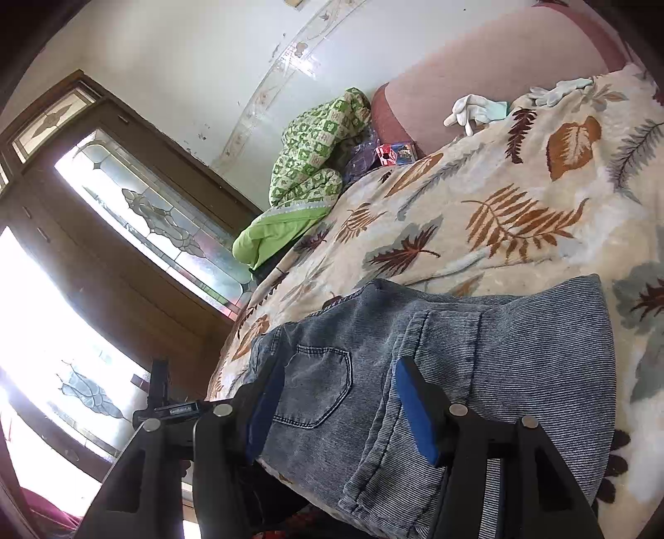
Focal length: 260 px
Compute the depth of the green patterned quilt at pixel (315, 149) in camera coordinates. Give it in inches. Approximately 26.4 in.
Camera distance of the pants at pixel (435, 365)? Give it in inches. It's about 7.3 in away.
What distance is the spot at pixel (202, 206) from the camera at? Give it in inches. I'd say 44.4 in.
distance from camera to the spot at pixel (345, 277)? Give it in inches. Looks like 17.3 in.
